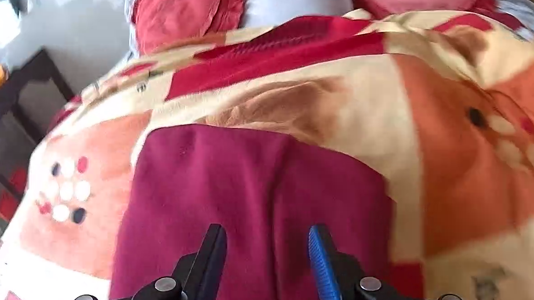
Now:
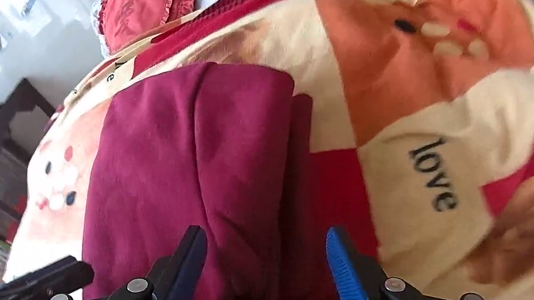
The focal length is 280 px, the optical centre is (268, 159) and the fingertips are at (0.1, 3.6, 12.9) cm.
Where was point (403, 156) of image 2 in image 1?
[466, 280]
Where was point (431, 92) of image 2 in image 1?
[502, 216]
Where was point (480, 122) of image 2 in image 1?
out of view
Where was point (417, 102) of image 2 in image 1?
[489, 225]
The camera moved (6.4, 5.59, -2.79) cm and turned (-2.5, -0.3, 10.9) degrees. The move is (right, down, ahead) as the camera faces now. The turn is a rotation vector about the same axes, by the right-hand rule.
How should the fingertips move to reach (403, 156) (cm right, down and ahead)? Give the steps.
Same point in image 1: (466, 280)
Lens distortion: too large to triangulate
Depth by eye ≈ 18.0 cm
Right of the camera ≈ 9.5 cm
Down from the camera ≈ -0.3 cm
From the fingertips = (right, down, depth) − fingertips = (9.5, -0.3, 18.0) − (0.1, 3.6, 12.9) = (9.4, -3.9, 5.1) cm
Would the fingertips close on that exact spot? no
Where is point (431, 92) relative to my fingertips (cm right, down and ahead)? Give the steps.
Same point in image 1: (502, 216)
Lens distortion: too large to triangulate
Depth by eye ≈ 18.6 cm
Right of the camera ≈ 12.7 cm
Down from the camera ≈ -5.3 cm
From the fingertips = (right, down, depth) − fingertips = (12.7, -5.3, 18.6) − (0.1, 3.6, 12.9) = (12.6, -8.9, 5.7) cm
Would the fingertips close on that exact spot? no
